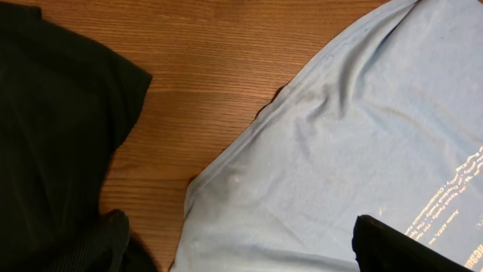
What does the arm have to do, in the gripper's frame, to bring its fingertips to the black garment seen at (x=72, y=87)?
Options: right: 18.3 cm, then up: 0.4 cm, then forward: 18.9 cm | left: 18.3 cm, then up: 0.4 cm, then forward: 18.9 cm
left: 18.3 cm, then up: 0.4 cm, then forward: 18.9 cm
